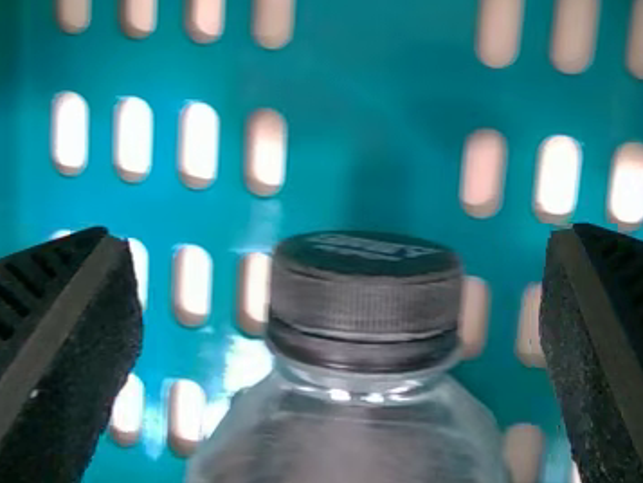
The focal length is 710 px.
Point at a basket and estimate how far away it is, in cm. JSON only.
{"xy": [409, 63], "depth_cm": 17.2}
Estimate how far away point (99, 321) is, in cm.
10.2
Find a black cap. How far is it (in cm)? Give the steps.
Pixel: (364, 301)
Endpoints: (270, 294), (458, 308)
Span in pixels = sqrt((458 - 270)^2 + (308 - 294)^2) = 189 px
Real span: about 3.5 cm
Depth = focal length * real span / span in pixels = 710 * 3.5 / 189 = 13.1 cm
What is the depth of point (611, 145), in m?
0.17
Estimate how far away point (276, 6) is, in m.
0.17
